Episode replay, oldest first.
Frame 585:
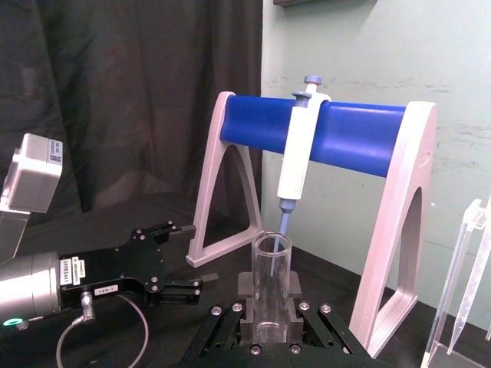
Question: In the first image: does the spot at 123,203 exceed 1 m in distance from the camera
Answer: No

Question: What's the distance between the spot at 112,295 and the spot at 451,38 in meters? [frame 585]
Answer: Somewhere around 0.691 m.

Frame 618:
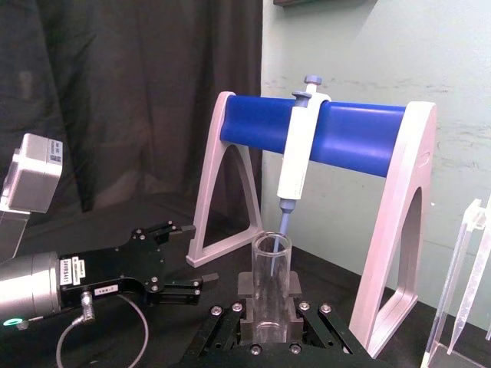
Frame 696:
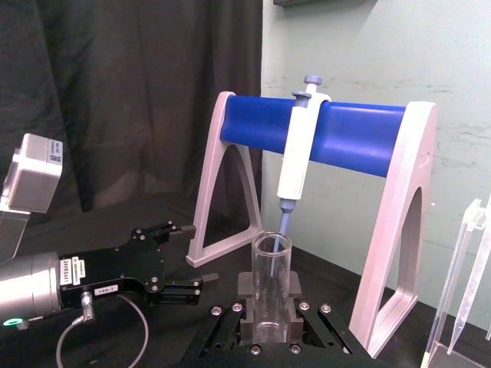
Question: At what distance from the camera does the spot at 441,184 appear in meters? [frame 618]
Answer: 0.631 m.

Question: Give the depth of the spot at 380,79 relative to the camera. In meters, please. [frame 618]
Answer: 0.656 m.

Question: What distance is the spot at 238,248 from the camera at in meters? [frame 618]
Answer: I'd estimate 0.560 m.

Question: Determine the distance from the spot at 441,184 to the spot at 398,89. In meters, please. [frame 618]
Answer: Approximately 0.221 m.

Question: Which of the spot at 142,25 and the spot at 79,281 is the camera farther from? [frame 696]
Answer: The spot at 142,25, by depth.

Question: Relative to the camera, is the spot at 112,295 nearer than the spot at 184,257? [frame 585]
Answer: Yes

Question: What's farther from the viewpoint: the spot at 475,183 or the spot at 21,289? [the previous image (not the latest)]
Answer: The spot at 475,183 sits farther back.

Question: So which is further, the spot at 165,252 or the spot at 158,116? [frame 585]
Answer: The spot at 158,116, it's more distant.

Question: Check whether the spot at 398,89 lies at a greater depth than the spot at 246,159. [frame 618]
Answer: Yes

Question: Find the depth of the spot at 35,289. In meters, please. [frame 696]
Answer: It's roughly 0.258 m from the lens.

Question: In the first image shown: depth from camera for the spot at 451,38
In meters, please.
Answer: The camera is 0.555 m from the spot at 451,38.

